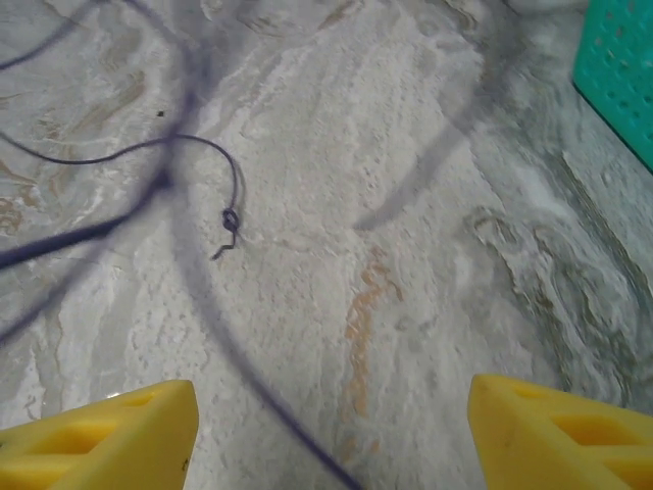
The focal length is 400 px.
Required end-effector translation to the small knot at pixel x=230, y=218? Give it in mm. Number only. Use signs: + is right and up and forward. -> [-47, 3, 107]
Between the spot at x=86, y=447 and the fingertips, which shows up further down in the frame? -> the spot at x=86, y=447
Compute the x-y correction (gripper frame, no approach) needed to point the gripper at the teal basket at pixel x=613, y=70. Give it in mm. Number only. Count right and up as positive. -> [146, 67]
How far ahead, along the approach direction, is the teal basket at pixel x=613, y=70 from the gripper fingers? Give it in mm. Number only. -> 150
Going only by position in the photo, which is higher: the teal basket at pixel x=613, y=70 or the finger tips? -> the teal basket at pixel x=613, y=70
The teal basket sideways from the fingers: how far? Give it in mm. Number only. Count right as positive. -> 146
